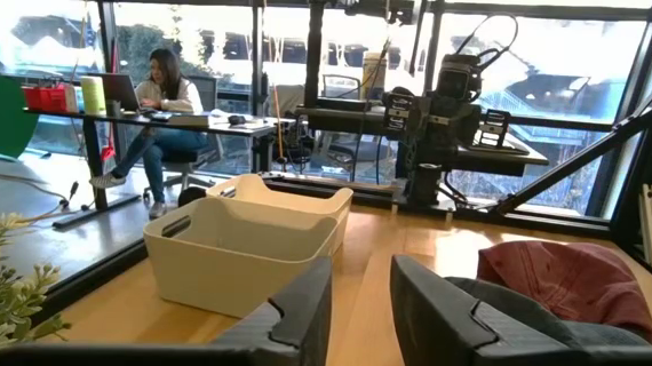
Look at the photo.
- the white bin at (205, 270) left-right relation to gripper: left
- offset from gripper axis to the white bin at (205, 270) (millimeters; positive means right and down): (-137, 130)
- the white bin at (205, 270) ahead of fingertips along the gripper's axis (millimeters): 236
